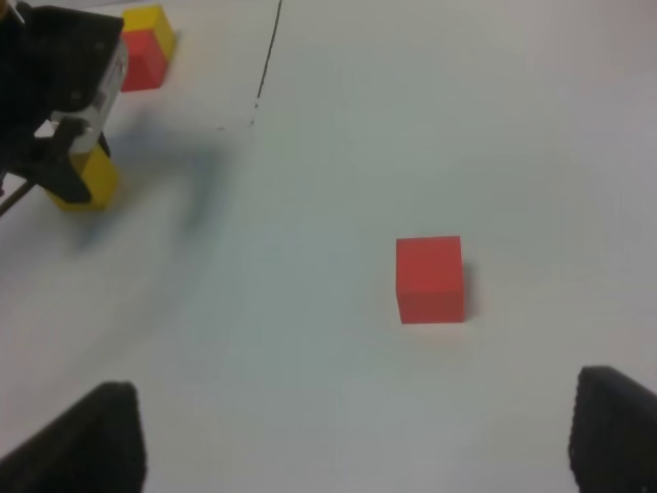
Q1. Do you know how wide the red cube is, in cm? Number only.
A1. 4.0

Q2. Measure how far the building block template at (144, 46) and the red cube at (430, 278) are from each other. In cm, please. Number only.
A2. 35.6

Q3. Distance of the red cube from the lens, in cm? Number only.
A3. 37.3

